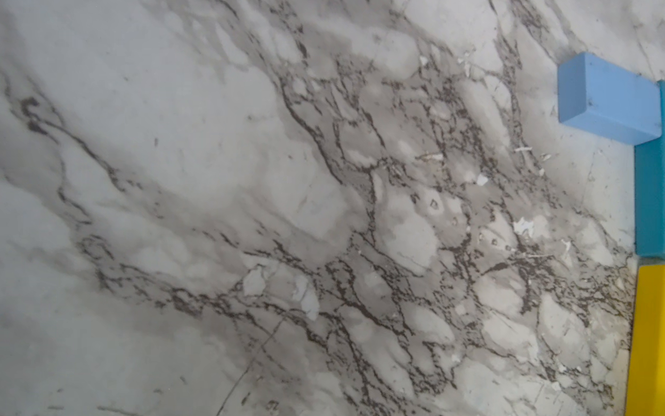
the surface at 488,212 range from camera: 153 mm
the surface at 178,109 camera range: 121 mm
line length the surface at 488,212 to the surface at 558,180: 48 mm
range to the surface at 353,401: 120 mm
